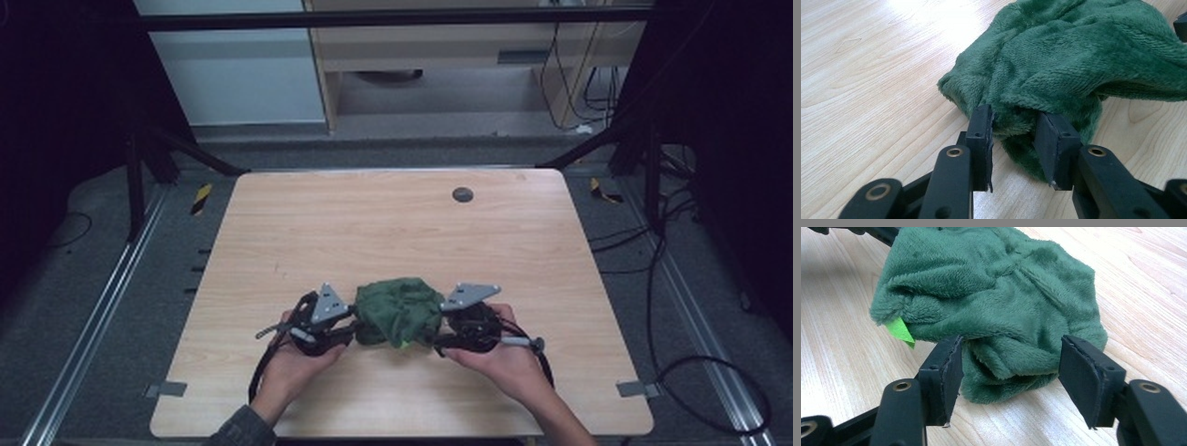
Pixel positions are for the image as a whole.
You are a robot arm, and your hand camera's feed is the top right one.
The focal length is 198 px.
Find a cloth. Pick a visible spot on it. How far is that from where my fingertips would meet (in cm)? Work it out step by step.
Where the fingertips would meet: pixel (1010, 122), depth ≈ 11.4 cm
Cloth: pixel (1074, 58), depth ≈ 9.0 cm
Forward = object depth - fingertip depth = 9.0 - 11.4 = -2.4 cm
Right of the fingertips ≈ 2.7 cm
Down from the fingertips ≈ -3.0 cm
Total distance = √(forward² + right² + down²) = √((-2.4)² + 2.7² + (-3.0)²) = 4.7 cm
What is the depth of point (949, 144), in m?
0.153
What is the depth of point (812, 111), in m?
0.182
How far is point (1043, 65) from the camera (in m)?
0.094
